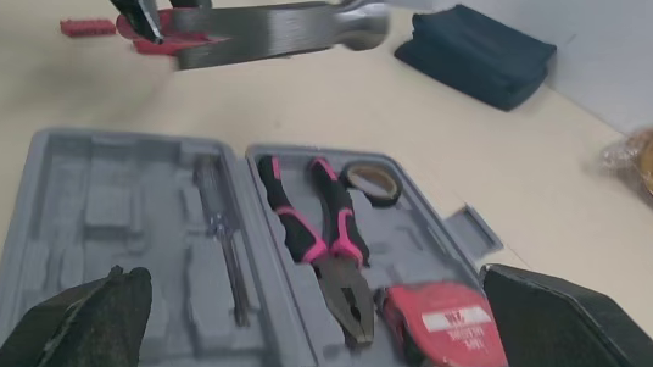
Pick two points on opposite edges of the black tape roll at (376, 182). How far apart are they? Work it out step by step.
Actual size ~ 4.4 cm
Opposite edges: (350, 163), (398, 199)
Apparent size = sqrt((398 - 350)**2 + (199 - 163)**2) = 60 px
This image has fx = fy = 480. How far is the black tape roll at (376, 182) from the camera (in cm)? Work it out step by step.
Distance from the camera = focal length * actual size / apparent size = 480 * 4.4 / 60 = 35.2 cm
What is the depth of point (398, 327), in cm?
24.2
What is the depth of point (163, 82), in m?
0.413
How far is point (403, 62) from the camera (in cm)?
64.6
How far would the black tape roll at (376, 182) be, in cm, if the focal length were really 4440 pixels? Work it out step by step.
Distance from the camera = focal length * actual size / apparent size = 4440 * 4.4 / 60 = 325.6 cm
